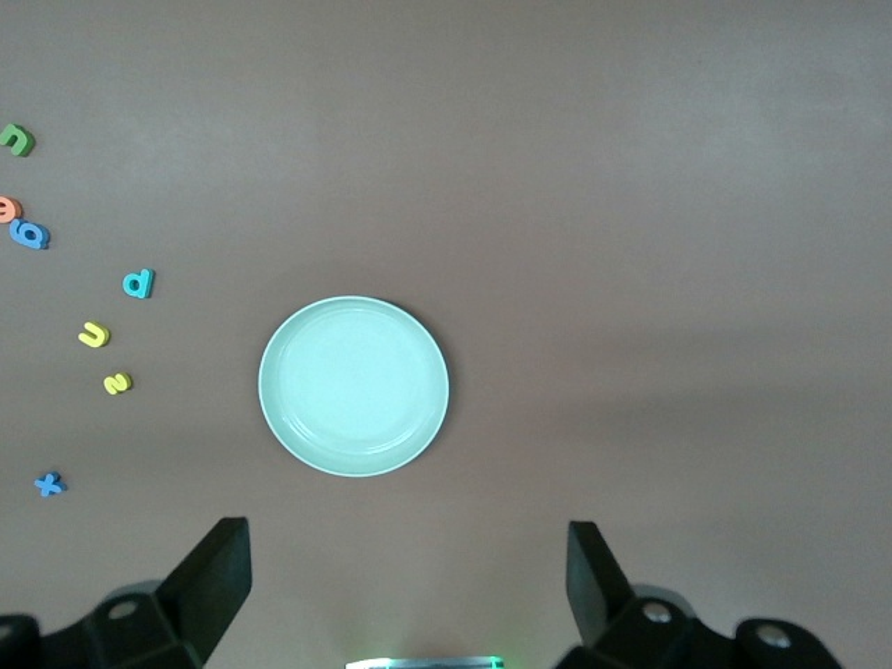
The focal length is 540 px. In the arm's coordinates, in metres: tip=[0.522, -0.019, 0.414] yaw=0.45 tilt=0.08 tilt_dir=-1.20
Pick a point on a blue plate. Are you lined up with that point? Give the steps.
Blue plate: pixel (354, 379)
Going straight down, the gripper lands at: (437, 317)
Gap right in the picture ≈ -0.091 m
Gap up in the picture ≈ -0.066 m
Picture right, in the arm's axes = (cos(yaw), sin(yaw)) = (cos(0.45), sin(0.45)) = (0.900, 0.435)
Picture up, in the arm's axes = (-sin(yaw), cos(yaw)) = (-0.435, 0.900)
Move = gap right × picture right + gap up × picture up = -0.091 × (0.900, 0.435) + (-0.066) × (-0.435, 0.900) = (-0.053, -0.099) m
Goal = tip + move = (0.522, -0.019) + (-0.053, -0.099) = (0.469, -0.118) m
Length of the move = √((-0.053)² + (-0.099)²) = 0.112 m
Lined up (within 0.02 m)? 0.112 ≥ 0.02, so no
